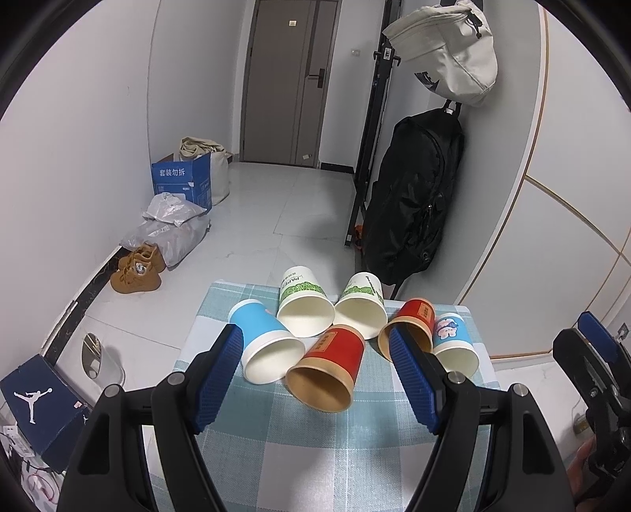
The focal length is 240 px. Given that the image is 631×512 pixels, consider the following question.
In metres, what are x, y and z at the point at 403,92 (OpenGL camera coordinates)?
(0.371, 0.740, -0.770)

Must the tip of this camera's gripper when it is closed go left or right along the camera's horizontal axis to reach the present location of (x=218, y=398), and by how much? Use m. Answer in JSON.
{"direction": "left", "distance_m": 0.036}

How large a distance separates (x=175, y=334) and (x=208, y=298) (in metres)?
0.50

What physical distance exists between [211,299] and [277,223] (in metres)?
1.02

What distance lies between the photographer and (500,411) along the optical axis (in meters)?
0.05

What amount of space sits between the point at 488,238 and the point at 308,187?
161.1 centimetres

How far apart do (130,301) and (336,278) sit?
0.84 m

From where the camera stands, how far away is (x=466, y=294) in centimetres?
42.9

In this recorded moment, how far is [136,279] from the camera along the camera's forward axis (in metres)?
0.73

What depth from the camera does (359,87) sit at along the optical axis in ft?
5.63

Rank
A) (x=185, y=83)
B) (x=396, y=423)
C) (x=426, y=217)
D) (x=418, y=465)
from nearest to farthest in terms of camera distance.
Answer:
(x=418, y=465) < (x=396, y=423) < (x=426, y=217) < (x=185, y=83)

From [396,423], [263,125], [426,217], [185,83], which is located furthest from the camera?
[263,125]

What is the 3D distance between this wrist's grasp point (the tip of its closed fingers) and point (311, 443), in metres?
0.14

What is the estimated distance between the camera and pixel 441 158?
38.9cm

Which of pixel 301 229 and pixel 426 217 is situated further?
pixel 301 229

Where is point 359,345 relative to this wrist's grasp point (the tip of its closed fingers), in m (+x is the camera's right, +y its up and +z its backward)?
(0.046, -0.044, -0.110)

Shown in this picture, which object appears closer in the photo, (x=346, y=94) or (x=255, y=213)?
(x=255, y=213)

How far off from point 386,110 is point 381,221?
89.5cm

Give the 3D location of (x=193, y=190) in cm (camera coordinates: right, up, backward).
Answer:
(-61.1, 39.4, -107.2)

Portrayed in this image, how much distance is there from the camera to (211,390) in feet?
0.24

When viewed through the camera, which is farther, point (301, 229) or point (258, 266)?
point (301, 229)

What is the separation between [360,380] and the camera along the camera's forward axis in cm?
25.1

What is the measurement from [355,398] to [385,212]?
0.42m

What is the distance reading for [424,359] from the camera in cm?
7.7

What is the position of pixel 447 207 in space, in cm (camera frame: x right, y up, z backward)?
(29.2, 13.5, -46.9)

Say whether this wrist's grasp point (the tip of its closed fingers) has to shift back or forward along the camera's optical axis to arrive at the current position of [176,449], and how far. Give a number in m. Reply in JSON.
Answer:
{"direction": "back", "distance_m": 0.089}

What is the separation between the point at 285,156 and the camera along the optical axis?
2.19 meters
